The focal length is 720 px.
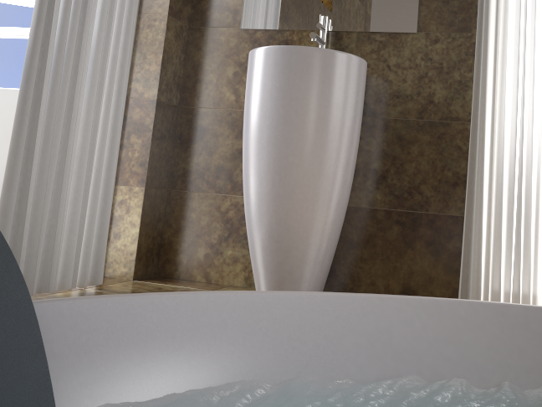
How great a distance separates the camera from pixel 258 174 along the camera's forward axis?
8.56 ft

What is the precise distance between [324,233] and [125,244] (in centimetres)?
85

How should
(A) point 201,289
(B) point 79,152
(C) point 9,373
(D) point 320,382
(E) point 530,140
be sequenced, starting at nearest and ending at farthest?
(C) point 9,373 → (D) point 320,382 → (B) point 79,152 → (E) point 530,140 → (A) point 201,289

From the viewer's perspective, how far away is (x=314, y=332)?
1.29m

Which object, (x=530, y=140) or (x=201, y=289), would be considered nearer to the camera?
(x=530, y=140)

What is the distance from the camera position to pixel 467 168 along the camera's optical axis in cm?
276

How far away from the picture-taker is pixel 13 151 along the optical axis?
213 centimetres

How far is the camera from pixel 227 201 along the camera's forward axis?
121 inches

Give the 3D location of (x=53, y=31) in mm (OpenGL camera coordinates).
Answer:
(-668, 525, -2218)

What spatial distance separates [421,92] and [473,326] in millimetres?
1606

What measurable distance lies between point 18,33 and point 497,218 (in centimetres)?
209

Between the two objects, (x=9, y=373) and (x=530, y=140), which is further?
(x=530, y=140)

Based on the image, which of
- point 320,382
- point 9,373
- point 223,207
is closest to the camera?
point 9,373

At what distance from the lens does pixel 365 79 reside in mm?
2719

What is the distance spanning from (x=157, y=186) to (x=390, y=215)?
96 centimetres

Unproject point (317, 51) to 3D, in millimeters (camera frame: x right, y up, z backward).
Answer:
(162, 533, -2519)

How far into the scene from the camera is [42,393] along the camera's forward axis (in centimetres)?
92

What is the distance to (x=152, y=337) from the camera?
3.68ft

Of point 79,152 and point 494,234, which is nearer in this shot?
point 79,152

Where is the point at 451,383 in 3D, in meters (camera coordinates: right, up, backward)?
(0.30, -0.30, -1.28)

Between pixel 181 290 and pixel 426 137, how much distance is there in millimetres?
1088

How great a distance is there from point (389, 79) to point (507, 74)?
18.3 inches

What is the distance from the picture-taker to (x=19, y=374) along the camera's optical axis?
0.90m
